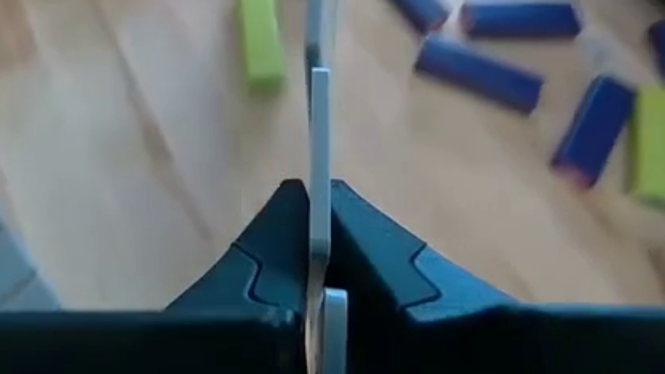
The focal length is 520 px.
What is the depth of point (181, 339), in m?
0.034
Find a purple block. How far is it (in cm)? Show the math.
Location: (510, 85)
Edge pixels: (420, 51), (539, 97)
Apparent span = sqrt((539 - 420)^2 + (97 - 51)^2) = 128 px
True span: about 7.6 cm
Depth = focal length * true span / apparent span = 520 * 7.6 / 128 = 30.9 cm
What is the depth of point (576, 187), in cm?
29.7
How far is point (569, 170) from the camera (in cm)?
29.4
